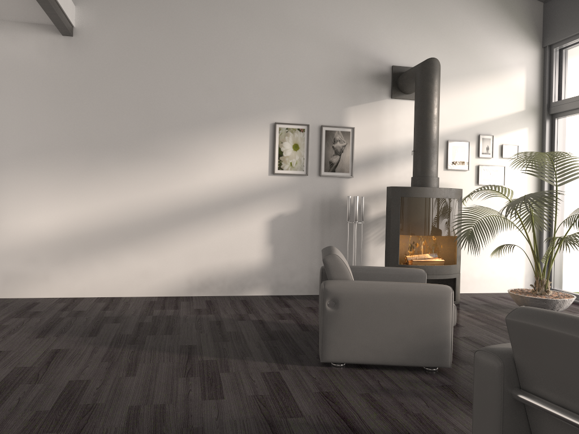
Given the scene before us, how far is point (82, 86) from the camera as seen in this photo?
5175 mm

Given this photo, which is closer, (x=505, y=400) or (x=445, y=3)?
(x=505, y=400)

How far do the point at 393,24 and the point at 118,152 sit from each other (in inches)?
136

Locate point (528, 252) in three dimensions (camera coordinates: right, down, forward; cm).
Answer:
(298, 68, 624)

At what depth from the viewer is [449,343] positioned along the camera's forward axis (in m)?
3.13

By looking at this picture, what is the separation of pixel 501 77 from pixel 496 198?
58.8 inches

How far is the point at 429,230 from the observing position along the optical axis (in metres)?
5.17

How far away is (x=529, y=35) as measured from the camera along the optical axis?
6256 millimetres

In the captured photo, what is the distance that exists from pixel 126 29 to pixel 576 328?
5.06 m

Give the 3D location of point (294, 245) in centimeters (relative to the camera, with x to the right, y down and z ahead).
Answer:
(6, 54, 563)

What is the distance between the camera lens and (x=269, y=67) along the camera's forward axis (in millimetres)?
5577

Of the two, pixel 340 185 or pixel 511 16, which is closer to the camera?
pixel 340 185

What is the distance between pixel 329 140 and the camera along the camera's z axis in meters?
5.70

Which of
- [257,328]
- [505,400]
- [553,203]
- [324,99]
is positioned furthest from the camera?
[553,203]

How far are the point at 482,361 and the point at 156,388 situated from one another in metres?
1.77

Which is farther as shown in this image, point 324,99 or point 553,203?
point 553,203

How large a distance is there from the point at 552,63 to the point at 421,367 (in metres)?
4.68

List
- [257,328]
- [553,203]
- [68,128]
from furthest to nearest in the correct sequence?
[553,203], [68,128], [257,328]

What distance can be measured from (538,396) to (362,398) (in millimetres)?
1203

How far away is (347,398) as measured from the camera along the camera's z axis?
2.68m

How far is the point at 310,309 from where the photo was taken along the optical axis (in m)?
4.90

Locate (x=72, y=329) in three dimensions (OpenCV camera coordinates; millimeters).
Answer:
(-1698, 1031, 3924)

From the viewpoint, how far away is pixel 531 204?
4447 millimetres
